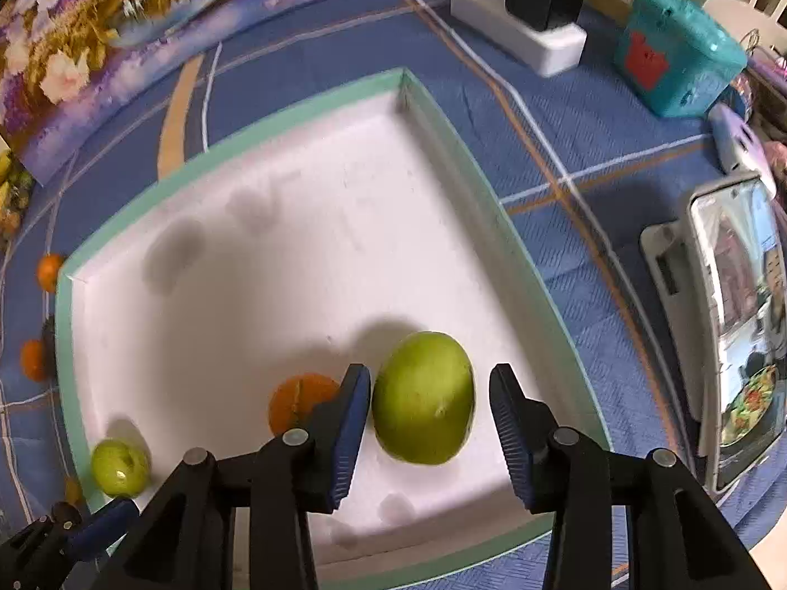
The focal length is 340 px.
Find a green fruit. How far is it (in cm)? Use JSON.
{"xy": [423, 391], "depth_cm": 9.7}
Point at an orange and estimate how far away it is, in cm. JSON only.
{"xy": [294, 399], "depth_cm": 11.4}
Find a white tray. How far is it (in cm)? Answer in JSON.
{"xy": [343, 226], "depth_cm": 16.6}
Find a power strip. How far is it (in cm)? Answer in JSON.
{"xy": [550, 53], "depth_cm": 18.2}
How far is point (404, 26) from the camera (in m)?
0.219
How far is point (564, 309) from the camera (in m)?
0.152
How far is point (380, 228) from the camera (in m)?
0.165
